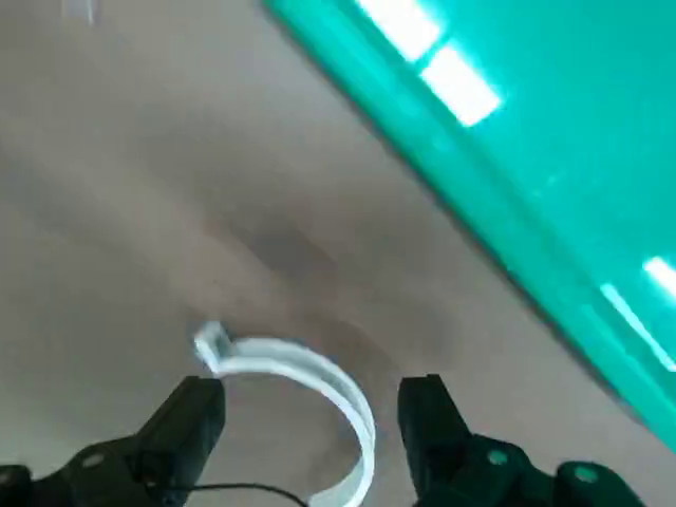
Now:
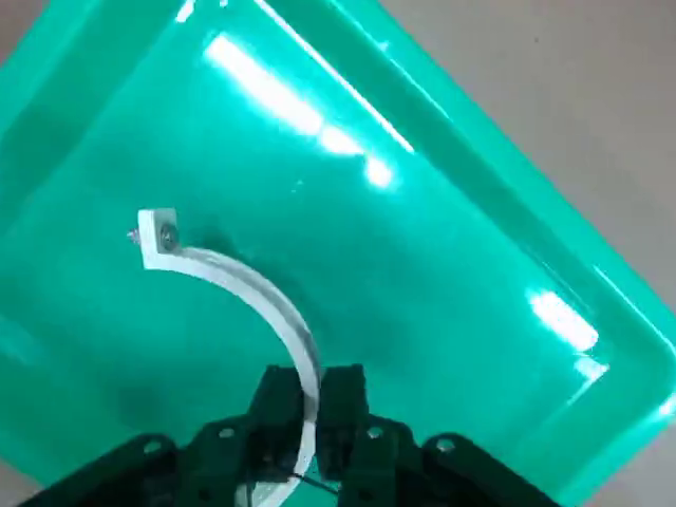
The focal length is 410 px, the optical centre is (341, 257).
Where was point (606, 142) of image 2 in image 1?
out of view
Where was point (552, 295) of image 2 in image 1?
out of view
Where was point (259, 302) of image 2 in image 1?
moved
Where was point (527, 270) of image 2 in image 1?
out of view
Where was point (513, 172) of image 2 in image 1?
out of view
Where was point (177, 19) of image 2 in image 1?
out of view
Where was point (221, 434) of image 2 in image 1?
on the gripper
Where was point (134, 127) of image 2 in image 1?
out of view
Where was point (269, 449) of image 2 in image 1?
on the gripper
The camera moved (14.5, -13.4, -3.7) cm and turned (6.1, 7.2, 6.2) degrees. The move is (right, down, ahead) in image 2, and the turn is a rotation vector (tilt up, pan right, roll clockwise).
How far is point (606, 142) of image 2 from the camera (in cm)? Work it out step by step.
Match in image 1: out of view, so can't triangulate
Depth ≈ 20.3 cm
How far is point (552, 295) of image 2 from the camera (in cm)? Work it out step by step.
Match in image 1: out of view, so can't triangulate
Depth ≈ 21.8 cm
